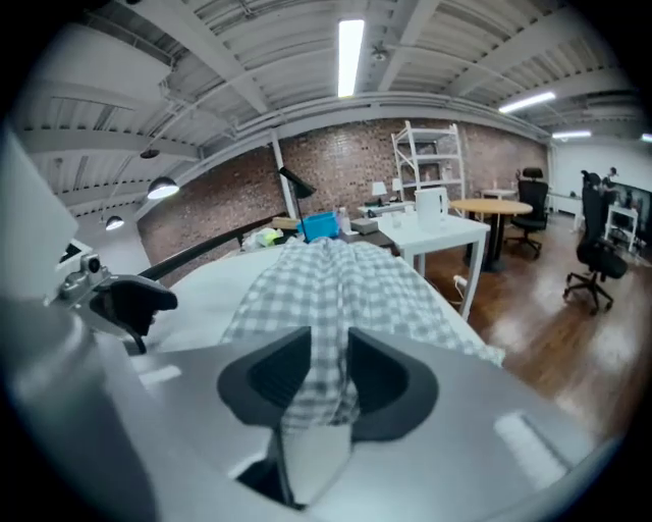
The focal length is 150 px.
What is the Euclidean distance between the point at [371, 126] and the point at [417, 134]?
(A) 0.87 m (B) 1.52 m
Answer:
A
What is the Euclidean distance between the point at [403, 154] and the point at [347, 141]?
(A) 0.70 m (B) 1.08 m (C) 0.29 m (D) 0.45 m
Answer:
B
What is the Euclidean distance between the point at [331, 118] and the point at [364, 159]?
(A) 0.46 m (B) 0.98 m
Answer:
B
